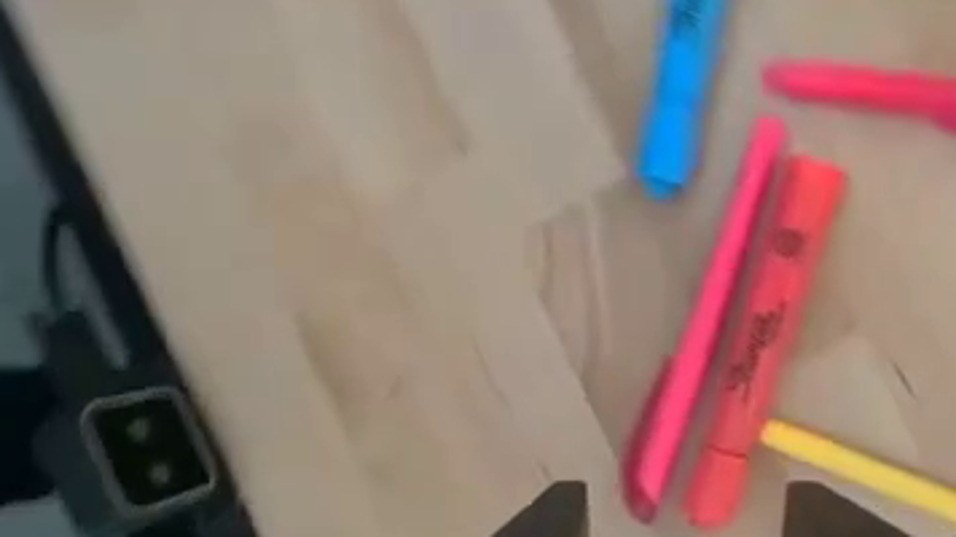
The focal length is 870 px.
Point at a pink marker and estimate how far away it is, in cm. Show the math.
Location: (651, 460)
Opposite edges: (632, 511), (772, 119)
Size in pixels = sqrt((772 - 632)^2 + (511 - 119)^2) = 416 px
Physical size: about 13.4 cm
Depth = focal length * physical size / size in pixels = 870 * 13.4 / 416 = 28.0 cm
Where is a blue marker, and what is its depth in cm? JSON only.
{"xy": [680, 46], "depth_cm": 26.2}
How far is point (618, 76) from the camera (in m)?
0.28
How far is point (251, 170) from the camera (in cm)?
32.5
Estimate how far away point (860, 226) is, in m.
0.27
